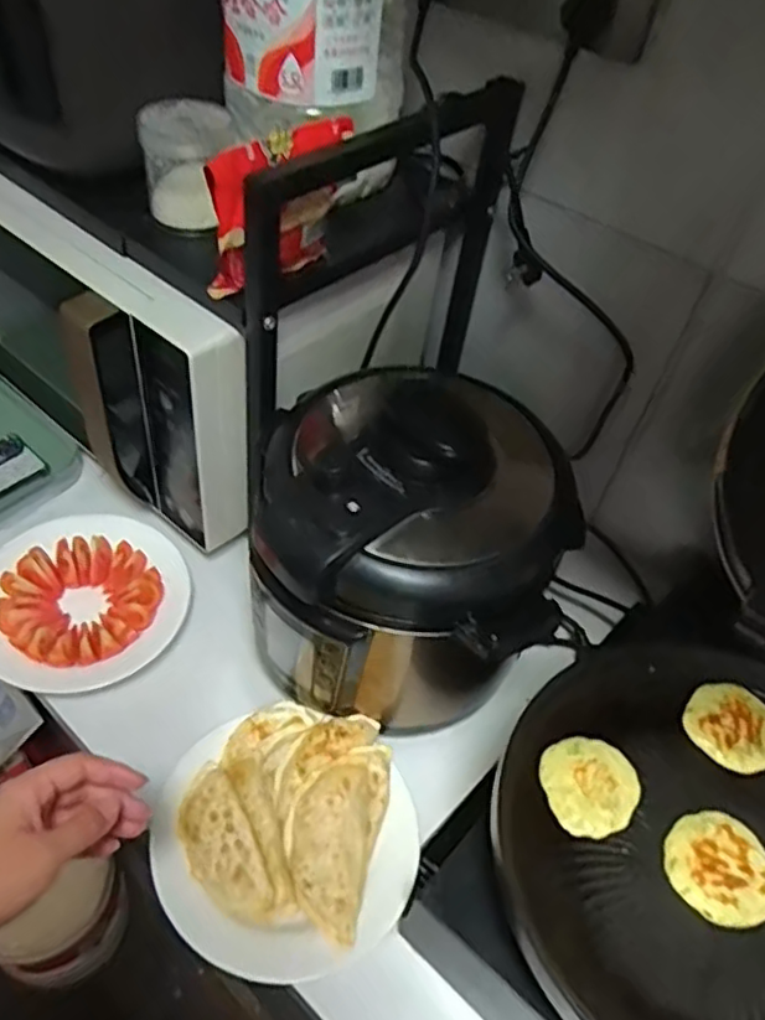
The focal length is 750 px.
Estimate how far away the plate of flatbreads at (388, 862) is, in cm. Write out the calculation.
Endpoints: (149, 852), (420, 852)
True size ≈ 23.0 cm
Size in the image = 420 - 149 = 271 px
Depth = focal length · true size / size in the image = 750 · 23.0 / 271 = 63.7 cm
